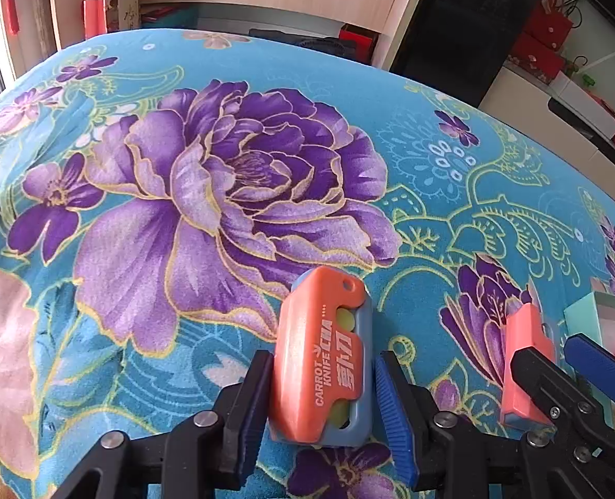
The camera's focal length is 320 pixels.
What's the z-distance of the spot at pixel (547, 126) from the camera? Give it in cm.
99.9 centimetres, roughly.
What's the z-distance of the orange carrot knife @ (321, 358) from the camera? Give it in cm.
10.6 centimetres, roughly.
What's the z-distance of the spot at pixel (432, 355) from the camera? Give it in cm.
13.9 centimetres, roughly.
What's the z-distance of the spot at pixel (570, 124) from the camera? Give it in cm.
95.4 centimetres, roughly.
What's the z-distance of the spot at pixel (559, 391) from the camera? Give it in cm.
8.6 centimetres, roughly.
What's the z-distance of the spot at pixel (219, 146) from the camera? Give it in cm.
18.7 centimetres, roughly.
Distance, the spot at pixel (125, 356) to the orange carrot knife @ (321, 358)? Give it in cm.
roughly 8.1 centimetres
